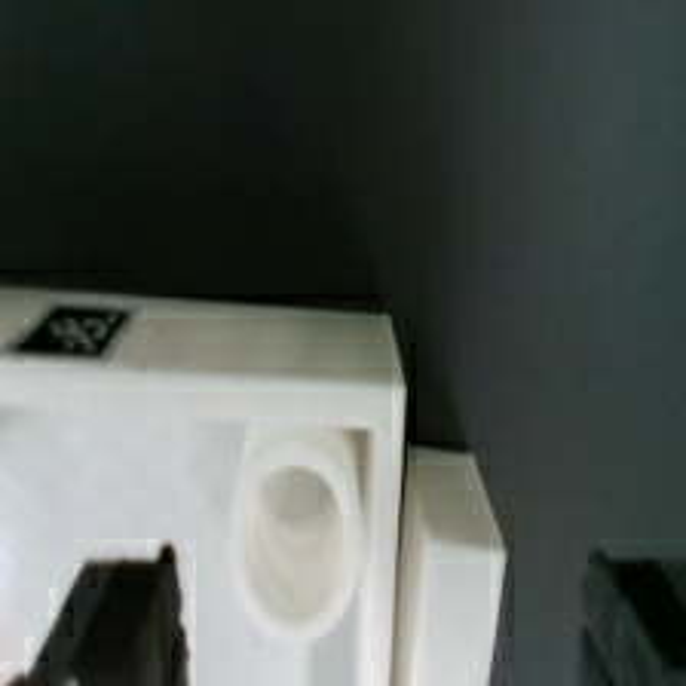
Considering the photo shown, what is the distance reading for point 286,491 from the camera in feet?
0.475

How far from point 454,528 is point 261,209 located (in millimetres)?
72

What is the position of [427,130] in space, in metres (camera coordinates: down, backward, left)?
(-0.032, -0.133, -0.022)

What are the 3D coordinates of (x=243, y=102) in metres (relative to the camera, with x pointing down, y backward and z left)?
(-0.035, -0.130, 0.028)

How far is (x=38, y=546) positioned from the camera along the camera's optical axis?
0.148 metres

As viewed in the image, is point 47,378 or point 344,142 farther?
point 344,142

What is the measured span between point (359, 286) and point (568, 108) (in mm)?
64

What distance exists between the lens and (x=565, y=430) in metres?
0.152

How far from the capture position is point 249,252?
138mm

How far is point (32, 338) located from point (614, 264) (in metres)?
0.157

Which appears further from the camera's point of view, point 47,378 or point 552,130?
point 552,130

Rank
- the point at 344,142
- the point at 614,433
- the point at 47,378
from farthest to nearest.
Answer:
the point at 614,433 > the point at 344,142 > the point at 47,378

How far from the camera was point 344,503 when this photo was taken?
0.407ft

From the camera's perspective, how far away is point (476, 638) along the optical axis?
132 millimetres

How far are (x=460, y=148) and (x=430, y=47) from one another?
1.8cm

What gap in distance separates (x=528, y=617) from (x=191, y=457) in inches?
4.51

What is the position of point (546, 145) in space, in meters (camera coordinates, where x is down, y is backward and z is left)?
(-0.030, -0.135, -0.055)

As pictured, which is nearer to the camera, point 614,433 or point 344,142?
point 344,142

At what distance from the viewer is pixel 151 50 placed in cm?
12.7

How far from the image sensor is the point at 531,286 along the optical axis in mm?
143

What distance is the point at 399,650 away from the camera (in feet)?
0.463

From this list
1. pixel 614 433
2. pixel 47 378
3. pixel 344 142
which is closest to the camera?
pixel 47 378

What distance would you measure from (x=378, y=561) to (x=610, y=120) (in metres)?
0.094
